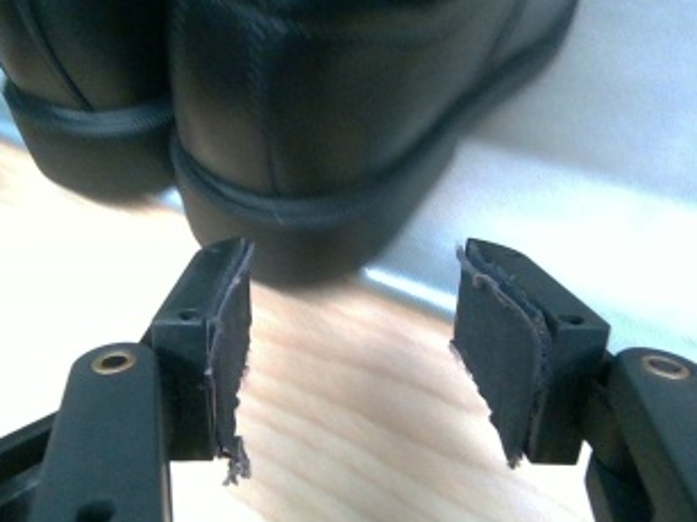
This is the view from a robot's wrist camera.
> Give me the range from the camera to the point at 568,257.
(1) 11cm
(2) 18cm
(2) 18cm
> Is the point at 389,17 in front of the point at 421,484, as seen from the camera?
(1) Yes
(2) No
(1) Yes
> Could you estimate how far the point at 116,171 is from the camera?
(1) 9cm
(2) 17cm
(2) 17cm
> Estimate the camera's range to the point at 661,150.
(1) 21cm
(2) 11cm
(3) 80cm
(4) 41cm
(1) 21cm
